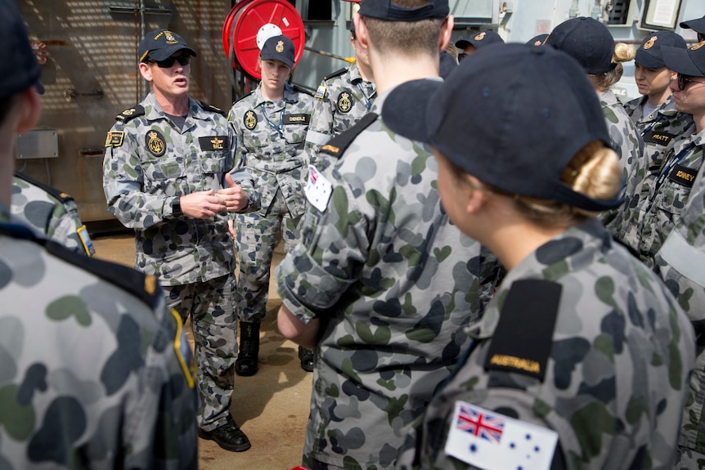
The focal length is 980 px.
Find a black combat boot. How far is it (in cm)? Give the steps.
Pixel: (248, 349)
Endpoints: (245, 376), (250, 321)
Size in pixels = √((250 - 245)² + (376 - 321)²) = 55 px
Actual size ≈ 27.4 cm
Depth = focal length × actual size / size in pixels = 980 × 27.4 / 55 = 488.2 cm
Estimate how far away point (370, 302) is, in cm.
283.3
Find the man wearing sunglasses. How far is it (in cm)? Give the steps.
Pixel: (181, 216)
Endpoints: (149, 33), (227, 448)
Size in pixels = √((227 - 149)² + (448 - 33)²) = 422 px
Actual size ≈ 172.5 cm
Depth = focal length × actual size / size in pixels = 980 × 172.5 / 422 = 400.6 cm
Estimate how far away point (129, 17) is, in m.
5.90
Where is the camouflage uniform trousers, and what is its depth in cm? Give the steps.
Pixel: (209, 343)
Endpoints: (203, 283), (219, 425)
Size in pixels = √((219 - 203)² + (425 - 283)²) = 143 px
Actual size ≈ 60.2 cm
Depth = focal length × actual size / size in pixels = 980 × 60.2 / 143 = 412.6 cm
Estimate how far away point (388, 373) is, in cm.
287.4
